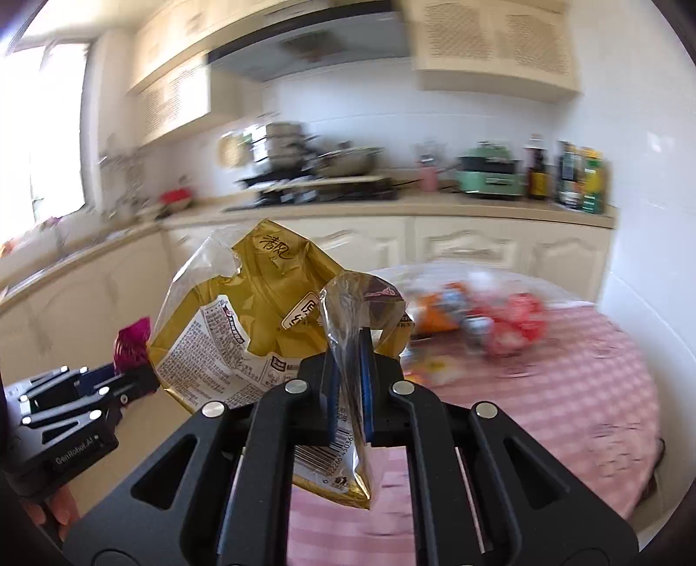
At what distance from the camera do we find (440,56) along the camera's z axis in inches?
30.49

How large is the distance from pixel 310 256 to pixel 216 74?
5.327ft

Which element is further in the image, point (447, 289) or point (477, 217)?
point (477, 217)

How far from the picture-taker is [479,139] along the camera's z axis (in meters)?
1.117

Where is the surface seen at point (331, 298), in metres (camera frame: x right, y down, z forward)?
(-0.008, 0.013, 0.116)

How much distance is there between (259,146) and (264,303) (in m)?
1.181

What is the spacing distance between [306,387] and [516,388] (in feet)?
0.837

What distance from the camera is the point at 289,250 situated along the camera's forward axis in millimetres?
140

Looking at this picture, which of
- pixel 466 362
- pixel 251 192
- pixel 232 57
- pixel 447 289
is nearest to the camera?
pixel 466 362

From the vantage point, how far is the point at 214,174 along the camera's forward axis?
157.2cm

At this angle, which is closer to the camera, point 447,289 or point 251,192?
point 447,289

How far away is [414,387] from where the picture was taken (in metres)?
0.077

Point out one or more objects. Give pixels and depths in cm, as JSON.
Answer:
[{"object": "pink checked table", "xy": [566, 370], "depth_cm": 22.1}]

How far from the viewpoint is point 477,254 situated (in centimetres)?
81.2

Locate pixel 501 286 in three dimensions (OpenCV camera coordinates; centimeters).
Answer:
(22.1, 2.6, 34.8)

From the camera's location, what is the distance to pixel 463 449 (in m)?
0.061

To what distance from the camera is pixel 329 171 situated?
3.275 ft

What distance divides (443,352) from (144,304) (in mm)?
1336
